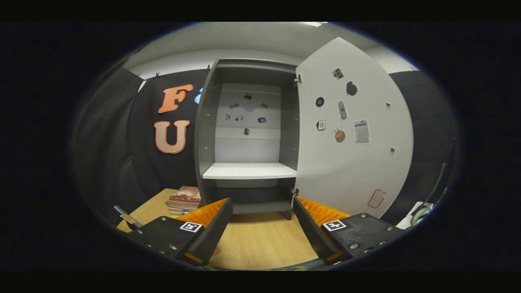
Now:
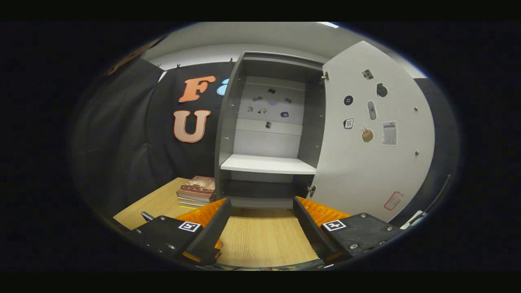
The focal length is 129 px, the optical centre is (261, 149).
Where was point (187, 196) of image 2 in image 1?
[176, 206]
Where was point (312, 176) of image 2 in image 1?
[294, 179]
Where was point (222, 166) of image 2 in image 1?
[204, 175]
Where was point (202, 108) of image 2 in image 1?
[181, 118]
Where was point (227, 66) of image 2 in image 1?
[204, 74]
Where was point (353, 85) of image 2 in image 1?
[324, 86]
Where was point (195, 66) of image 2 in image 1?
[173, 74]
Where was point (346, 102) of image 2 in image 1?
[317, 104]
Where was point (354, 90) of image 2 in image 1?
[325, 91]
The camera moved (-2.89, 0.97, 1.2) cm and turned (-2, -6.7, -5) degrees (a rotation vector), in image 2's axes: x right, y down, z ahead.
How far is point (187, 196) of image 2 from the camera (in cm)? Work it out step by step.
Same point in image 1: (176, 206)
Lens distortion: too large to triangulate
Depth by eye ~ 50.2 cm
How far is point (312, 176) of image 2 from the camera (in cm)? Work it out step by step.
Same point in image 1: (294, 179)
Lens distortion: too large to triangulate
Depth by eye ~ 53.8 cm
